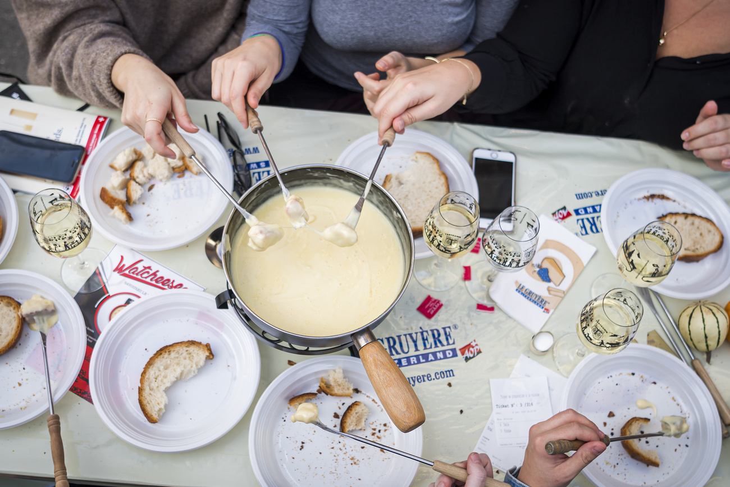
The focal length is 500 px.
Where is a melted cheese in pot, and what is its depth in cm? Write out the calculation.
Location: (320, 267)
Edges: (231, 277), (403, 258)
Apparent span = √((403 - 231)² + (277 - 258)²) = 173 px
Physical span ≈ 21.7 cm
Distance = focal length · physical span / apparent span = 500 · 21.7 / 173 = 62.7 cm
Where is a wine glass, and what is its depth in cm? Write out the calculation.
Location: (65, 237)
Edges: (42, 190), (92, 291)
Apparent span = √((92 - 42)² + (291 - 190)²) = 113 px
Physical span ≈ 14.7 cm
Distance = focal length · physical span / apparent span = 500 · 14.7 / 113 = 65.0 cm
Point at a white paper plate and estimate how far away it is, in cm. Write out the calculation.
Location: (187, 399)
Edges: (90, 388), (258, 355)
Apparent span = √((258 - 90)² + (388 - 355)²) = 171 px
Physical span ≈ 21.9 cm
Distance = focal length · physical span / apparent span = 500 · 21.9 / 171 = 64.0 cm
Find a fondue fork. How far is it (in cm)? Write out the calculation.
Location: (364, 196)
Edges: (350, 226), (393, 128)
Apparent span = √((393 - 350)² + (226 - 128)²) = 107 px
Physical span ≈ 12.8 cm
Distance = focal length · physical span / apparent span = 500 · 12.8 / 107 = 59.8 cm
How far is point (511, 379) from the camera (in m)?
0.674
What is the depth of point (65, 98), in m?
0.747
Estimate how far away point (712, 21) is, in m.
0.798
